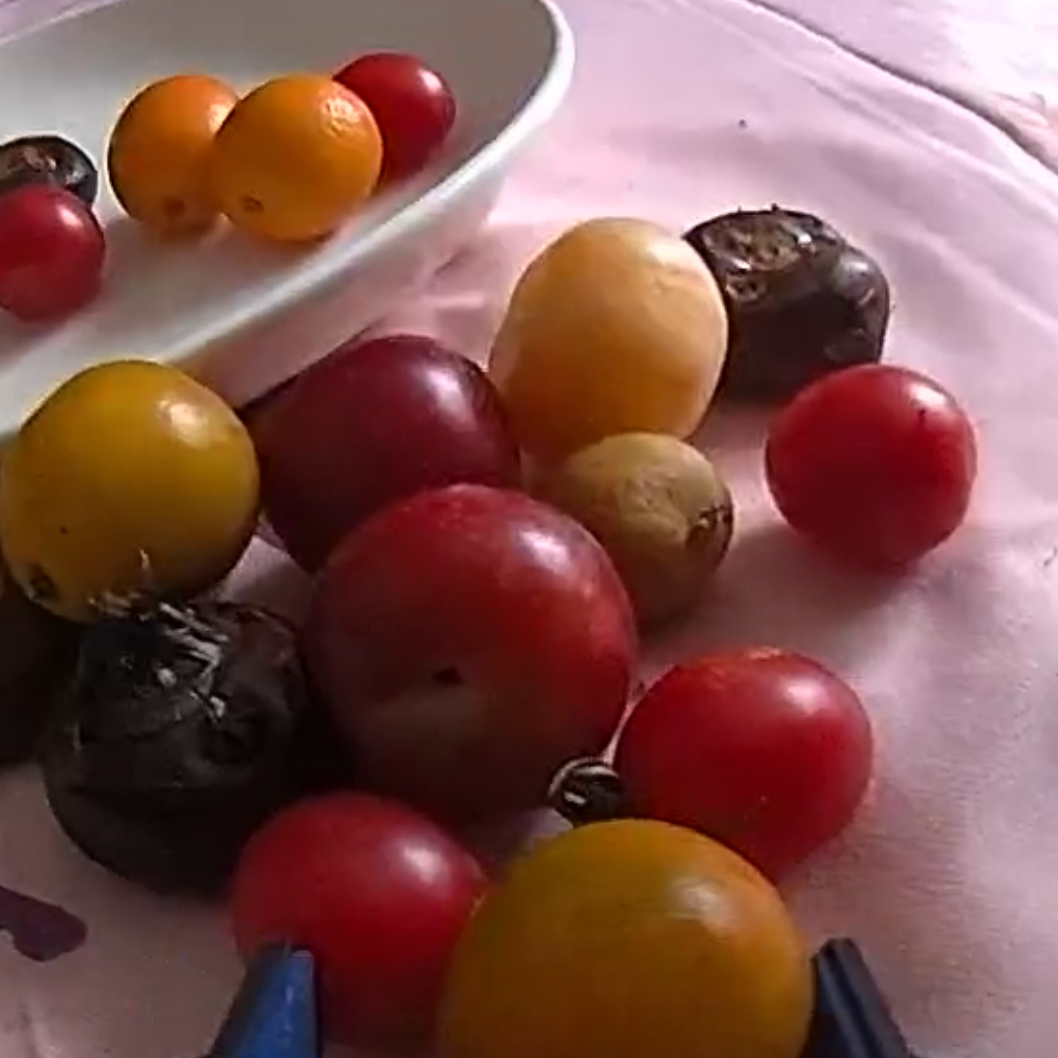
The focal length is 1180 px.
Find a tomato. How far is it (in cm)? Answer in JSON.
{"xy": [865, 453], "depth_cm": 15.9}
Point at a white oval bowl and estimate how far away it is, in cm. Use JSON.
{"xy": [269, 29], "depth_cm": 31.5}
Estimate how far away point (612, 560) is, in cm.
15.6
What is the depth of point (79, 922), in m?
0.149
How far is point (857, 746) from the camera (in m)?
0.133
